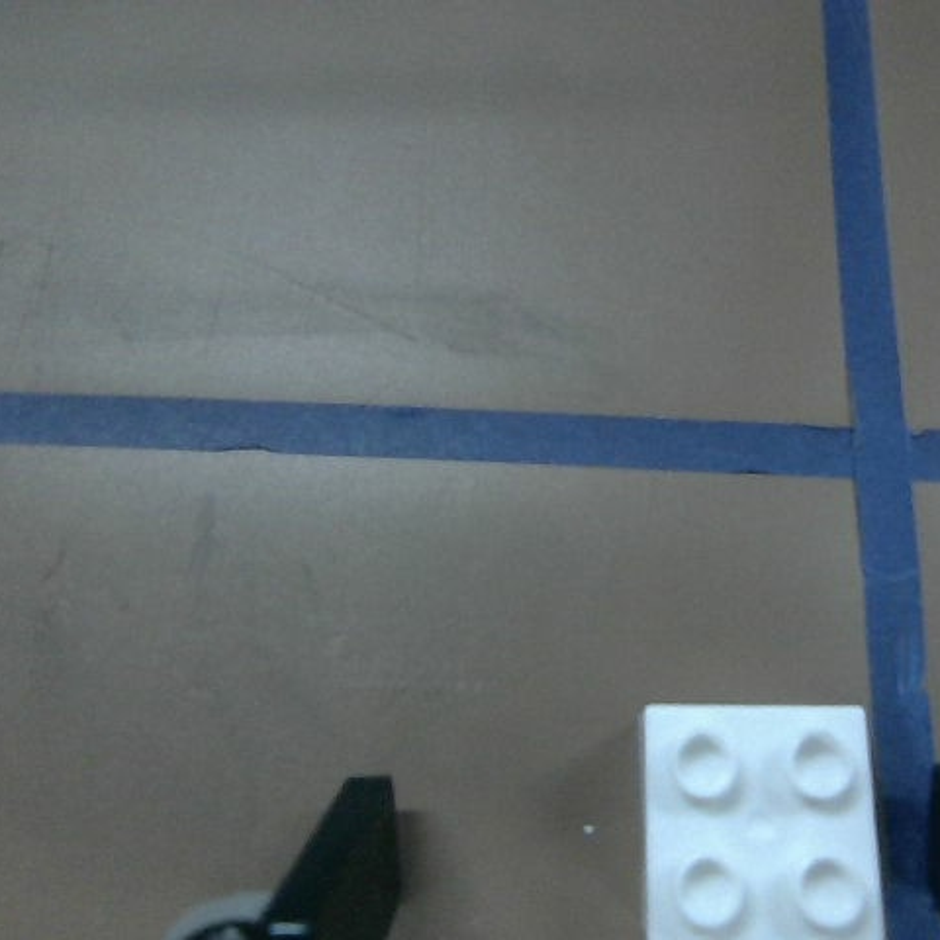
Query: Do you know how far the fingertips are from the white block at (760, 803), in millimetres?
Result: Distance is 36 millimetres.
